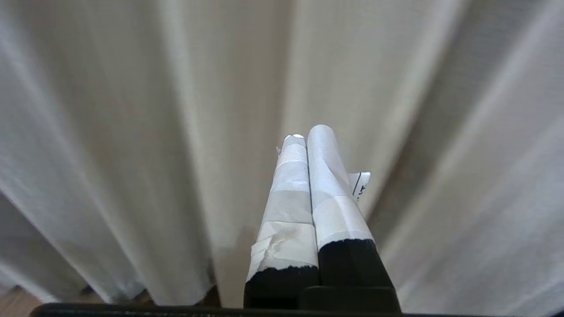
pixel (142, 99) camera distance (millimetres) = 533
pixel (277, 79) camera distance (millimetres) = 478
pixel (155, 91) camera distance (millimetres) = 535
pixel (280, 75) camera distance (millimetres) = 472
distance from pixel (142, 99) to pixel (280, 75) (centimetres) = 27.0
